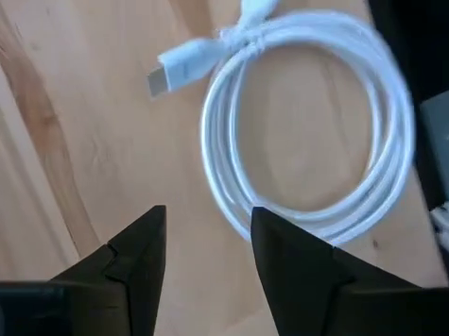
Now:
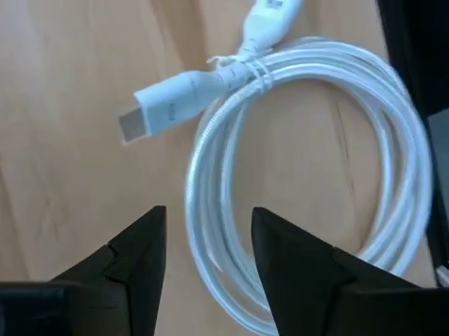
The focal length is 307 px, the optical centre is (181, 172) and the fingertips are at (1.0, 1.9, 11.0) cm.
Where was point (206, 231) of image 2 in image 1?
[220, 174]
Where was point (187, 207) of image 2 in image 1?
[203, 153]
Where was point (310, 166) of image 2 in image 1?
[305, 117]
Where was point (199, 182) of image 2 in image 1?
[211, 132]
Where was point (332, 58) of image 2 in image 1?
[317, 25]
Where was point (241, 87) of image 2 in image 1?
[239, 50]
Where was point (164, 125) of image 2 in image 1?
[180, 82]
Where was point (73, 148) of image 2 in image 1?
[112, 105]
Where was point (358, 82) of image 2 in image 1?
[342, 44]
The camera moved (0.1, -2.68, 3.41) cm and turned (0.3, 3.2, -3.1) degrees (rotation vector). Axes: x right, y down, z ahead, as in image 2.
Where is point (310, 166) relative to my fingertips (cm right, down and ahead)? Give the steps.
Same point in image 1: (305, 117)
Lens distortion: small
With the camera's turn undone = (305, 117) rotated by (-0.3, -3.2, 3.1) degrees = (288, 126)
Shift in y = 126 - 166 = -40 px
Pixels from centre = 126 - 172 = -46 px
Depth = (focal length * move down - pixels from centre * move ahead) / shift = (307 * (-2.68) - (-46) * 3.41) / (-40) = (-822.76 - (-156.86)) / (-40) = -665.9 / (-40) = 16.6 cm
Right of the camera = (x - centre x) * depth / focal length = (310 - 181) * 16.6 / 307 = 7.0 cm
Down from the camera = (y - centre y) * depth / focal length = (166 - 172) * 16.6 / 307 = -0.3 cm
Offset = (right, down, depth) - fingertips = (7.0, -0.3, 16.6) - (1.0, 1.9, 11.0) = (6.0, -2.2, 5.6) cm
Would closing now pinch that exact spot? no
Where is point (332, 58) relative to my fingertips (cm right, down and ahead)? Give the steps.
Same point in image 1: (317, 25)
Lens distortion: small
With the camera's turn undone = (317, 25) rotated by (-0.3, -3.2, 3.1) degrees = (304, 37)
Shift in x = 304 - 332 = -28 px
Pixels from centre = 304 - 181 = 123 px
Depth = (focal length * move right - pixels from centre * move ahead) / shift = (307 * 0.1 - 123 * 3.41) / (-28) = (30.7 - 419.43) / (-28) = -388.73 / (-28) = 13.9 cm
Right of the camera ≈ 6.9 cm
Down from the camera ≈ -5.3 cm
Offset = (right, down, depth) - fingertips = (6.9, -5.3, 13.9) - (1.0, 1.9, 11.0) = (5.9, -7.2, 2.9) cm
Would closing now pinch that exact spot? no
